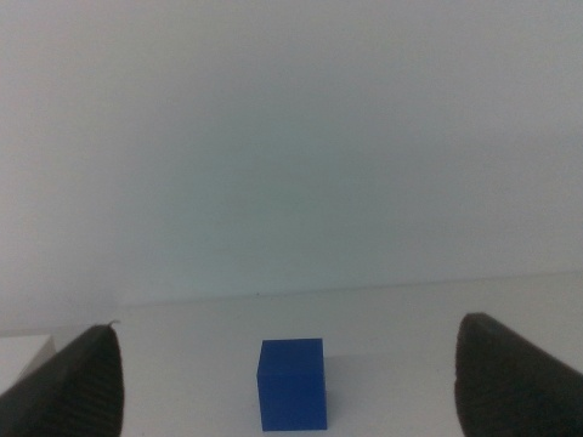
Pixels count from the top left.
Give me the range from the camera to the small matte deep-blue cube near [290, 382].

16.3 inches.

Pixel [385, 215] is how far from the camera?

25.0 inches.

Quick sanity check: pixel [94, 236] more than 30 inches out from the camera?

Nope.

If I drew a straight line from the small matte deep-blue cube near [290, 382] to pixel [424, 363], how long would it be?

6.1 inches.

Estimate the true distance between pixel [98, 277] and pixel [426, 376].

15.2 inches.

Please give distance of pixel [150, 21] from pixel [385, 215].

13.0 inches.

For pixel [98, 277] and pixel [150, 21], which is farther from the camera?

Pixel [98, 277].

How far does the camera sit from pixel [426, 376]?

19.3 inches.

